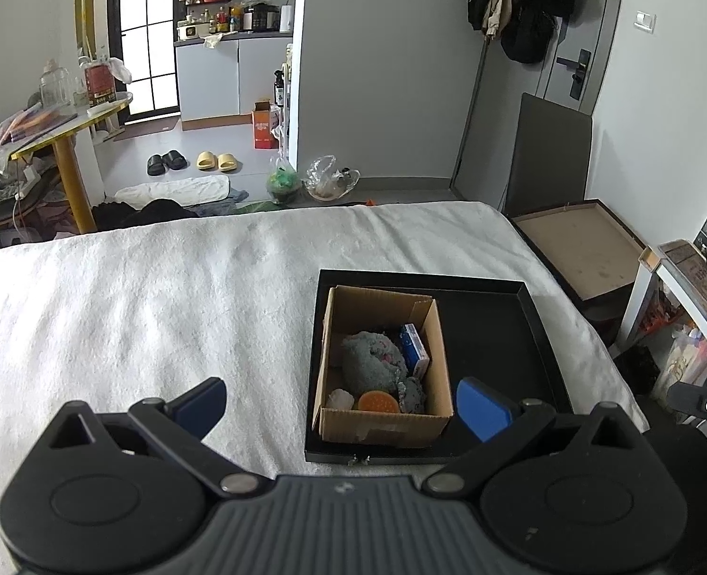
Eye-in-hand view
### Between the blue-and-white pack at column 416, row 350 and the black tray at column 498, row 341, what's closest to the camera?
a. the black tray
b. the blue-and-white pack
b

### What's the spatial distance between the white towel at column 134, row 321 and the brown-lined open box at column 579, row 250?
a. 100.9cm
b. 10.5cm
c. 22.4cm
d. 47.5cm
a

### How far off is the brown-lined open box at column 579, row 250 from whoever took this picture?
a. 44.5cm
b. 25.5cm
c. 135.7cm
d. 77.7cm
d

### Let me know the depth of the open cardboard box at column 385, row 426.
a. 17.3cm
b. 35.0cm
b

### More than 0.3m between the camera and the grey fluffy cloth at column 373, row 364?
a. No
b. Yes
b

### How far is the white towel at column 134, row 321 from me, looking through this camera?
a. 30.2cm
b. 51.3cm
b

